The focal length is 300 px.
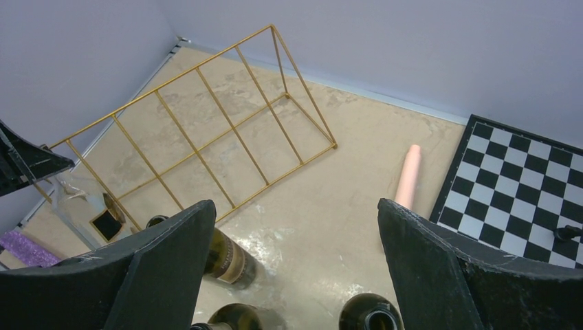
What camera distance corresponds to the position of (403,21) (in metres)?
0.57

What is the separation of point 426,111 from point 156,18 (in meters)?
0.80

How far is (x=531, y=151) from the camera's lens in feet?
1.92

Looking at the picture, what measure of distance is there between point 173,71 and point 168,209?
43.6cm

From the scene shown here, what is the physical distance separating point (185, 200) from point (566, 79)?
764 mm

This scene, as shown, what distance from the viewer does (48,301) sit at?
49 mm

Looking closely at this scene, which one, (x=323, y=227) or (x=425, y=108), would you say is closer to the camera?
(x=323, y=227)

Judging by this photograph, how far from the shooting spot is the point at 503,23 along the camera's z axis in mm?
487

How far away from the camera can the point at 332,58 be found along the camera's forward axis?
72.5 centimetres

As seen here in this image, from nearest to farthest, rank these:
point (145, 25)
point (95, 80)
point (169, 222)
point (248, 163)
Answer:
point (169, 222)
point (248, 163)
point (95, 80)
point (145, 25)

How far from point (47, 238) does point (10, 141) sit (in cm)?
35.2

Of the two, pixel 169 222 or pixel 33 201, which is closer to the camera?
pixel 169 222

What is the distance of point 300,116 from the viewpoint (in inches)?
28.49

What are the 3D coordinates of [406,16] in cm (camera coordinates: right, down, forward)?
(20.5, -28.6, 55.4)

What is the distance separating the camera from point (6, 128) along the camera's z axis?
0.41 meters

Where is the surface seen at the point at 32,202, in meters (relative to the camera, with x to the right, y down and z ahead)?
(-0.647, 0.082, 0.721)

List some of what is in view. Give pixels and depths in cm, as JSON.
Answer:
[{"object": "chessboard", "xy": [522, 185], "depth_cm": 55.6}]

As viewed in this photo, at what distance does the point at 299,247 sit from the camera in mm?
578
